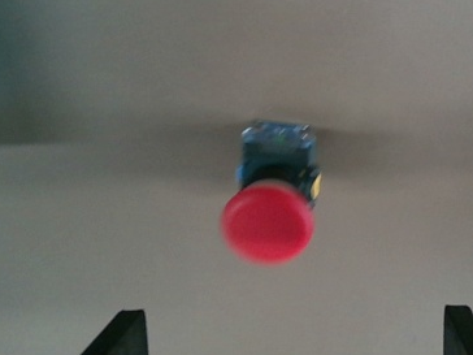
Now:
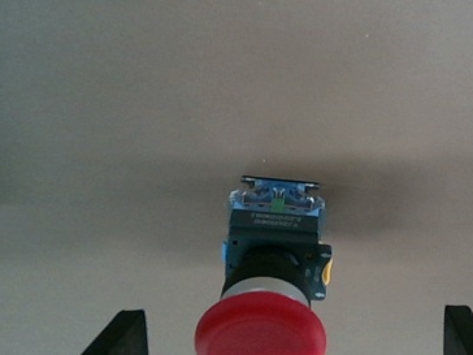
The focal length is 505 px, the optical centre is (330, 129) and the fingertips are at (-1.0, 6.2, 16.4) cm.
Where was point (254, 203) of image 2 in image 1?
[260, 139]
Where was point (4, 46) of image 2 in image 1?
[75, 19]
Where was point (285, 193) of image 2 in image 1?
[284, 132]
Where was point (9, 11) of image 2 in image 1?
out of view
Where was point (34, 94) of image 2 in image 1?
[94, 56]
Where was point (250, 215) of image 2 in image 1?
[257, 146]
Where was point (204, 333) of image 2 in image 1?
[228, 212]
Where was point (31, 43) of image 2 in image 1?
[94, 17]
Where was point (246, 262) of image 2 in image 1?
[255, 174]
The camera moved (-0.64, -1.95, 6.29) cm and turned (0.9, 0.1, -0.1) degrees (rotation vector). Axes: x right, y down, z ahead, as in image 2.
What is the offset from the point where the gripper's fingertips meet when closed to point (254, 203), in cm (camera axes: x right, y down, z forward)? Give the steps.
Same point in image 1: (260, 139)
Lens distortion: small
Corrected for the turn = (260, 139) rotated by (-0.9, -0.1, 0.1) degrees = (259, 147)
Parallax in y = 147 - 203 = -56 px
Pixels from centre = 147 - 129 = 18 px
Depth = (focal length * move down - pixels from centre * move ahead) / parallax = (505 * (-1.95) - 18 * 6.29) / (-56) = (-984.75 - 113.22) / (-56) = -1097.97 / (-56) = 19.6 cm
Right of the camera = (x - centre x) * depth / focal length = (254 - 330) * 19.6 / 505 = -2.9 cm
Down from the camera = (y - centre y) * depth / focal length = (203 - 129) * 19.6 / 505 = 2.9 cm
From the fingertips = (right, down, depth) - fingertips = (-2.9, 2.9, 19.6) - (-1.0, 6.2, 16.4) = (-1.9, -3.3, 3.2) cm
Between the fingers? no
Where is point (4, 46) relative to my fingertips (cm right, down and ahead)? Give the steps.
Same point in image 1: (75, 19)
Lens distortion: small
Corrected for the turn = (75, 19) rotated by (-0.9, -0.1, 0.1) degrees = (75, 27)
Parallax in x = 75 - 4 = 71 px
Pixels from centre = 75 - 330 = -255 px
Depth = (focal length * move right - pixels from centre * move ahead) / parallax = (505 * (-0.64) - (-255) * 6.29) / 71 = (-323.2 - (-1603.95)) / 71 = 1280.75 / 71 = 18.0 cm
Right of the camera = (x - centre x) * depth / focal length = (4 - 330) * 18.0 / 505 = -11.6 cm
Down from the camera = (y - centre y) * depth / focal length = (46 - 129) * 18.0 / 505 = -3.0 cm
From the fingertips = (right, down, depth) - fingertips = (-11.6, -3.0, 18.0) - (-1.0, 6.2, 16.4) = (-10.6, -9.2, 1.6) cm
Between the fingers? no
